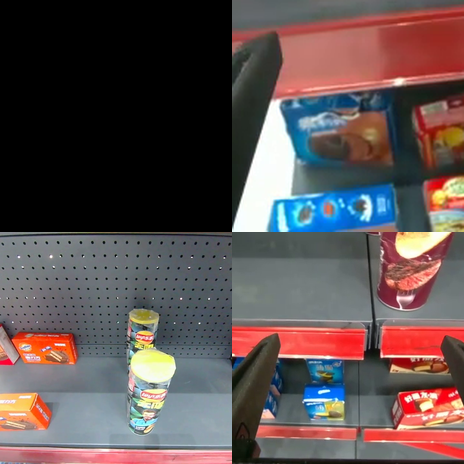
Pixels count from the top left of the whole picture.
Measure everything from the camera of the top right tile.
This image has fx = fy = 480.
<question>Judging from the image, how far is the point at (x=454, y=155) from the point at (x=232, y=15)? Give it in centimeters.</question>
<answer>42.1</answer>
<question>In this picture, how far from the camera is the point at (x=344, y=15)? Give it in centimeters.</question>
<answer>25.8</answer>
<question>Tell me the distance from the camera to the point at (x=407, y=67). Give it in centimeters.</question>
<answer>26.2</answer>
<question>What distance is the point at (x=337, y=64) from the camera at? Give it in centimeters.</question>
<answer>26.5</answer>
<question>The point at (x=327, y=27) vs the point at (x=454, y=155): is the first one nearer the camera?</question>
<answer>yep</answer>
<question>What's the distance to the point at (x=413, y=33) from the camera position? Give it in centimeters.</question>
<answer>25.1</answer>
<question>How far from the point at (x=327, y=27) is the point at (x=344, y=15)? Give it in centimeters.</question>
<answer>1.2</answer>
